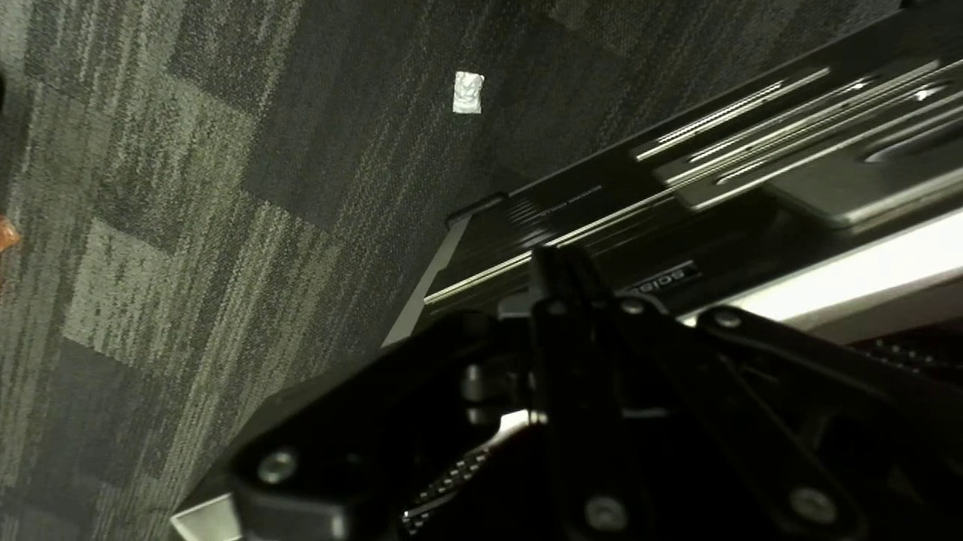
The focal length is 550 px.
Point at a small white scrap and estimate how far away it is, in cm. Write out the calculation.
Location: (466, 104)
Edges: (466, 113), (469, 72)
Apparent size = √((469 - 466)² + (113 - 72)²) = 41 px
Real size ≈ 6.3 cm
Depth = focal length · real size / apparent size = 550 · 6.3 / 41 = 84.5 cm
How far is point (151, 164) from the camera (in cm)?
100.5
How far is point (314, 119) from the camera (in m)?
0.940
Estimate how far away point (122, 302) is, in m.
1.126
